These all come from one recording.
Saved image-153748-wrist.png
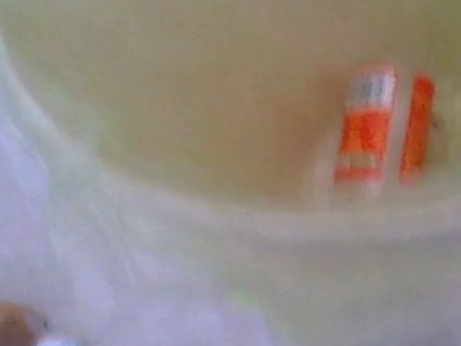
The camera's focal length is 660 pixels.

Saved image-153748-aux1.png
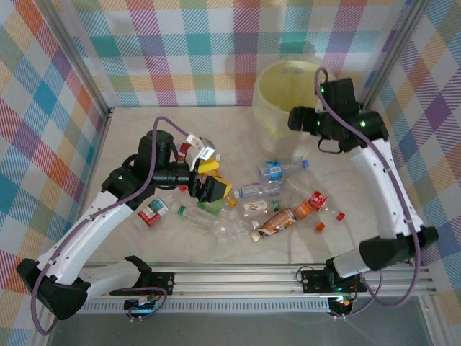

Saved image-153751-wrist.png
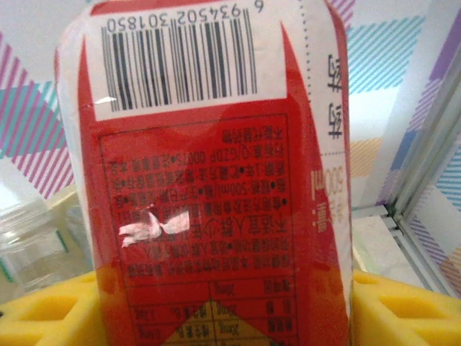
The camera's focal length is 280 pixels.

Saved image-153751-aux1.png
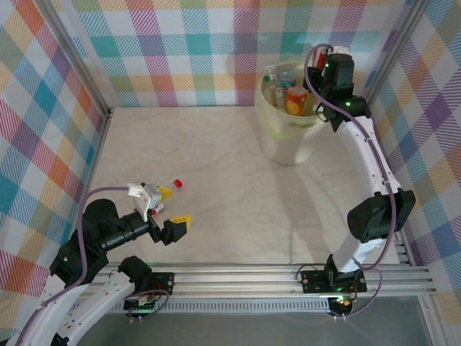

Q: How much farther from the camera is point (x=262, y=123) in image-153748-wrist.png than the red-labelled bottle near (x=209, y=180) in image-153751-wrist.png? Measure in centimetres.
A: 36.7 centimeters
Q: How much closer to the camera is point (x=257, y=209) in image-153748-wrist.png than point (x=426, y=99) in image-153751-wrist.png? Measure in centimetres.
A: 24.4 centimeters
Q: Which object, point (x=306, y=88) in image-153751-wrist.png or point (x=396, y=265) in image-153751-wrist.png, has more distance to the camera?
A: point (x=396, y=265) in image-153751-wrist.png
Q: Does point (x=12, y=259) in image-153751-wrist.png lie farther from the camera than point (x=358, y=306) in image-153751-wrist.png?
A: yes
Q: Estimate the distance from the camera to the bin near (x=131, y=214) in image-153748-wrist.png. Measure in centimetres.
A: 17.0 centimeters
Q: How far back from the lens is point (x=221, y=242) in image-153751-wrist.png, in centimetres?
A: 5.6 centimeters
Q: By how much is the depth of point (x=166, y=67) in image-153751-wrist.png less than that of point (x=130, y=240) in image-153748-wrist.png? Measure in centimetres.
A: 12.2 centimeters
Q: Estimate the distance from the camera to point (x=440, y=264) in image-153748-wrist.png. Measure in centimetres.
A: 14.8 centimeters
